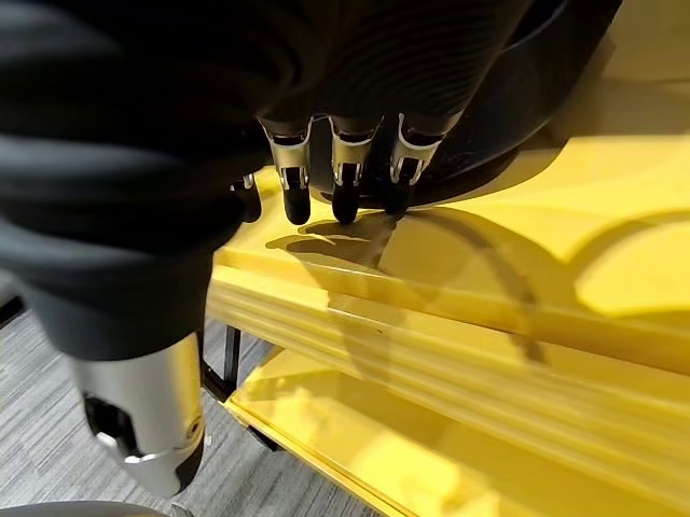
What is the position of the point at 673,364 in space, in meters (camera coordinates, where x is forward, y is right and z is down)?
(0.097, 0.099, 0.026)

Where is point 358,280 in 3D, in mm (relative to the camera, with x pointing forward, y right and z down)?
(152, 13, 2)

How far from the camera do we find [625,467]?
105 millimetres

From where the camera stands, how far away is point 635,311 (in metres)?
0.106

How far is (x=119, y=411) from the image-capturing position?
7.1cm

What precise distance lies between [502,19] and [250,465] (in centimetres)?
80.8

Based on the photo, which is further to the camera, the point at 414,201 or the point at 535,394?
the point at 414,201

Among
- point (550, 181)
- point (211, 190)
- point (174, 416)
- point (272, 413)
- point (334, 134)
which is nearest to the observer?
point (211, 190)

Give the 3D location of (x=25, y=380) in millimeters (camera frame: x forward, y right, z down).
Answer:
(1018, -915, 318)

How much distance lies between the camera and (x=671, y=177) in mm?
141

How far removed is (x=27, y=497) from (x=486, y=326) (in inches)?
42.74

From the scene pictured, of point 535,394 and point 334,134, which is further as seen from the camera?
point 334,134

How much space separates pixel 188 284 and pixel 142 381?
0.024 m

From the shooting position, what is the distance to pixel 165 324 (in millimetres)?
65

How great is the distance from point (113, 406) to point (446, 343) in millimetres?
100

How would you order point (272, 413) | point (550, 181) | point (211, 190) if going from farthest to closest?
point (272, 413), point (550, 181), point (211, 190)

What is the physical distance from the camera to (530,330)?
118 millimetres

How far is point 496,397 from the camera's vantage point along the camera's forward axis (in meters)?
0.120

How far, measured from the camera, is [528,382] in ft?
0.355

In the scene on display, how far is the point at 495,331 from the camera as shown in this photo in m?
0.118

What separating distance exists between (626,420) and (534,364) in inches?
1.04

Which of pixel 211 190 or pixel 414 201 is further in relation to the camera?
pixel 414 201

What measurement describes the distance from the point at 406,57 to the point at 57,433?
45.73 inches
